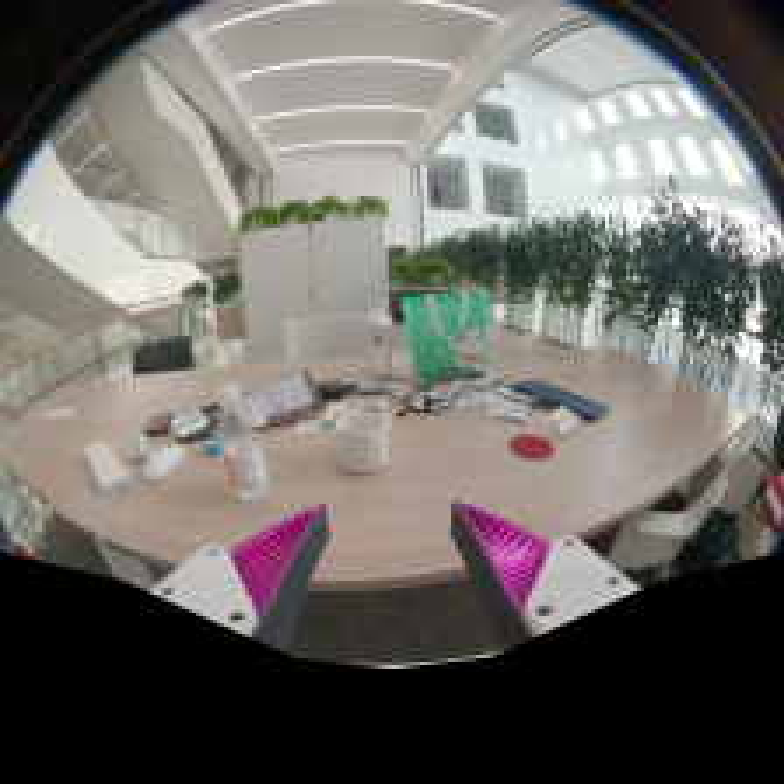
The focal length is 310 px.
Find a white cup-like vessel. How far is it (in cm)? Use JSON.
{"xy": [362, 439], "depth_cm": 45.4}
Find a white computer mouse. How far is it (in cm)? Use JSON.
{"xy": [166, 460], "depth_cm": 44.3}
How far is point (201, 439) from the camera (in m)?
0.571
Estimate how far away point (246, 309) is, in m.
2.748
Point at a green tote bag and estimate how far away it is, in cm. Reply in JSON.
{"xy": [446, 334], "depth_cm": 85.7}
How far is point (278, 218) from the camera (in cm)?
252.8
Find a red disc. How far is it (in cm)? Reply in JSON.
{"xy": [533, 446], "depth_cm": 53.1}
